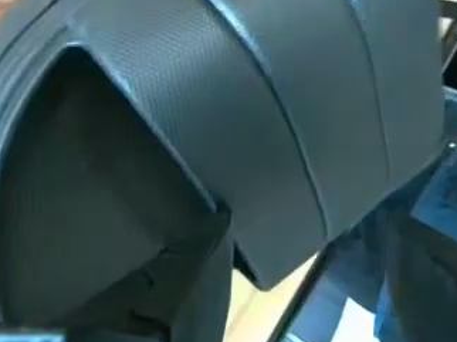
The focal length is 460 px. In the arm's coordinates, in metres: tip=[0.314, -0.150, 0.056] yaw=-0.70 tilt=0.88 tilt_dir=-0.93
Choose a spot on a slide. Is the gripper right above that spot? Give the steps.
Slide: at (229, 138)
Going straight down, the gripper lands at: (261, 206)
Error right in the picture ≈ -0.005 m
Error up in the picture ≈ 0.021 m
Picture right, in the arm's axes = (cos(yaw), sin(yaw)) = (cos(-0.70), sin(-0.70)) = (0.765, -0.644)
Picture up, in the arm's axes = (-sin(yaw), cos(yaw)) = (0.644, 0.765)
Move = error right × picture right + error up × picture up = -0.005 × (0.765, -0.644) + 0.021 × (0.644, 0.765) = (0.010, 0.019) m
New position = tip + move = (0.314, -0.150) + (0.010, 0.019) = (0.324, -0.131) m
Distance to move = √(0.010² + 0.019²) = 0.021 m
Lined up (within 0.02 m)? 0.021 ≥ 0.02, so no
